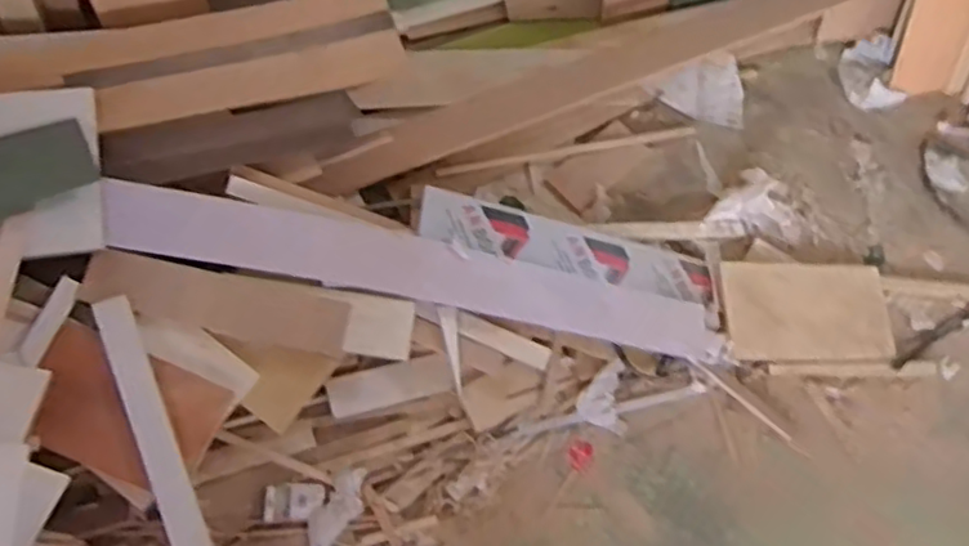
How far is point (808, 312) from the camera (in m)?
1.656
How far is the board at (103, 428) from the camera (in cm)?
123.8
